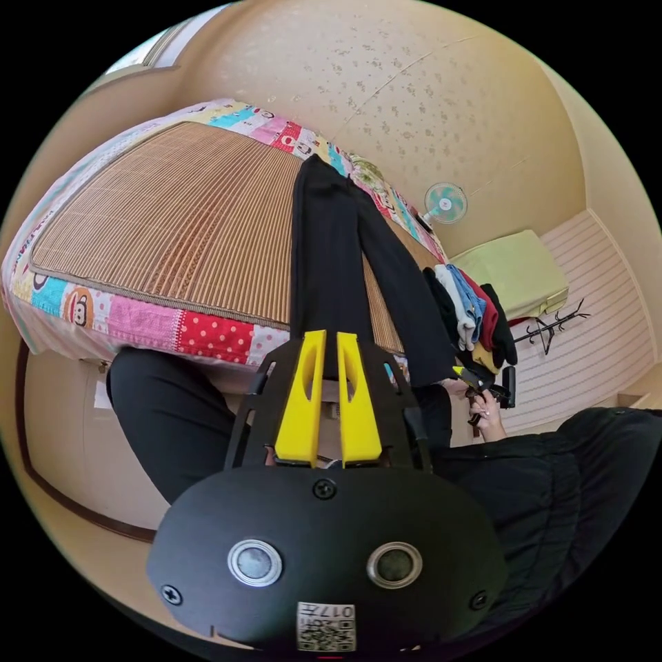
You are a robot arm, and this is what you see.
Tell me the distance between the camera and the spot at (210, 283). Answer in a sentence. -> Its depth is about 27 cm.
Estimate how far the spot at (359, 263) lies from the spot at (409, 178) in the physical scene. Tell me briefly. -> approx 144 cm
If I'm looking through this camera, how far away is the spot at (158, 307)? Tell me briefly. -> Roughly 21 cm from the viewpoint.
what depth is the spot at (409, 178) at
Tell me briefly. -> 121 cm.
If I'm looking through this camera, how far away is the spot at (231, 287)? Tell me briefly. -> Maybe 29 cm.
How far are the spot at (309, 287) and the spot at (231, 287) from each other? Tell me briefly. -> roughly 15 cm
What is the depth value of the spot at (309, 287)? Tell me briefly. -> 38 cm or so.
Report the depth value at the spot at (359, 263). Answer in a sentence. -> That's 49 cm.
